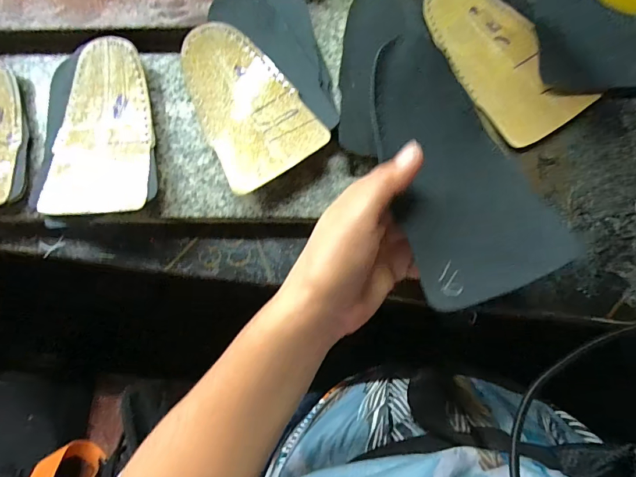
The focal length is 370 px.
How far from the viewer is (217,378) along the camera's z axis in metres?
0.238

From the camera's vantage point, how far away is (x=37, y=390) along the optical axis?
1.638 feet

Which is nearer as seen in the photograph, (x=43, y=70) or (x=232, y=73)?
(x=232, y=73)

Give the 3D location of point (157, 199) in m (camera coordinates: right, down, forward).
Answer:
(-0.129, -0.032, 0.300)

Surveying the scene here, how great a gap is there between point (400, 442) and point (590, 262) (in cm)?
20.4

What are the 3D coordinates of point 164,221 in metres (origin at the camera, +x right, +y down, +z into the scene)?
(-0.125, -0.014, 0.303)

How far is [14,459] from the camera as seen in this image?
484 mm

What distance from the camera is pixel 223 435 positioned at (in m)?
0.236

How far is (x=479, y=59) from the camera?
0.322 meters

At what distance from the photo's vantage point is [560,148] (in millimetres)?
298

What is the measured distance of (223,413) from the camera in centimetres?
23.3

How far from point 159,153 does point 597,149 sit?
355mm

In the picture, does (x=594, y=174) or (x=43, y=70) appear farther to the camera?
(x=43, y=70)

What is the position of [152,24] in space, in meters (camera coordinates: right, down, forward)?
(-0.140, -0.181, 0.314)

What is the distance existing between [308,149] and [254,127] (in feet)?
0.161

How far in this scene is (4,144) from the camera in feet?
1.037

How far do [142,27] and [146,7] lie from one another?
1.7cm

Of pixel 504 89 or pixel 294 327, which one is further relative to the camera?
pixel 504 89

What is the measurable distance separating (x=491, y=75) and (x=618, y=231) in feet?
0.524

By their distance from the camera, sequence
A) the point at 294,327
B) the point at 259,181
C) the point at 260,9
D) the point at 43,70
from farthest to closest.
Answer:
the point at 43,70, the point at 260,9, the point at 259,181, the point at 294,327

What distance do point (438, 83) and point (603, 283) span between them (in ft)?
0.628

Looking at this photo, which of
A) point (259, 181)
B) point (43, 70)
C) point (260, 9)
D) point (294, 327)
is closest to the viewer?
point (294, 327)

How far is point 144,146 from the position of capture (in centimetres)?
29.4
